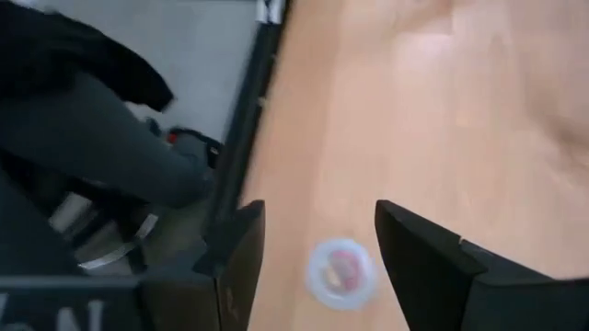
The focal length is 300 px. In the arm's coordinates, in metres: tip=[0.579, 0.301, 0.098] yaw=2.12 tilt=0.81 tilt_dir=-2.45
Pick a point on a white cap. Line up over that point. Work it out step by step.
White cap: pixel (340, 274)
Going straight down, the gripper lands at: (334, 257)
Gap right in the picture ≈ 0.004 m
Gap up in the picture ≈ -0.011 m
Picture right, in the arm's axes = (cos(yaw), sin(yaw)) = (cos(2.12), sin(2.12)) = (-0.522, 0.853)
Picture up, in the arm's axes = (-sin(yaw), cos(yaw)) = (-0.853, -0.522)
Move = gap right × picture right + gap up × picture up = 0.004 × (-0.522, 0.853) + (-0.011) × (-0.853, -0.522) = (0.007, 0.009) m
New position = tip + move = (0.579, 0.301) + (0.007, 0.009) = (0.586, 0.310) m
Length of the move = √(0.007² + 0.009²) = 0.011 m
Already lined up (within 0.02 m)? 0.011 < 0.02, so yes
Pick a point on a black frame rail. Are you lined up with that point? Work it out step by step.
Black frame rail: pixel (245, 119)
Going straight down, the gripper lands at: (334, 257)
Gap right in the picture ≈ -0.065 m
Gap up in the picture ≈ 0.106 m
Picture right, in the arm's axes = (cos(yaw), sin(yaw)) = (cos(2.12), sin(2.12)) = (-0.522, 0.853)
Picture up, in the arm's axes = (-sin(yaw), cos(yaw)) = (-0.853, -0.522)
Move = gap right × picture right + gap up × picture up = -0.065 × (-0.522, 0.853) + 0.106 × (-0.853, -0.522) = (-0.056, -0.111) m
New position = tip + move = (0.579, 0.301) + (-0.056, -0.111) = (0.523, 0.190) m
Length of the move = √((-0.056)² + (-0.111)²) = 0.124 m
Lined up (within 0.02 m)? 0.124 ≥ 0.02, so no
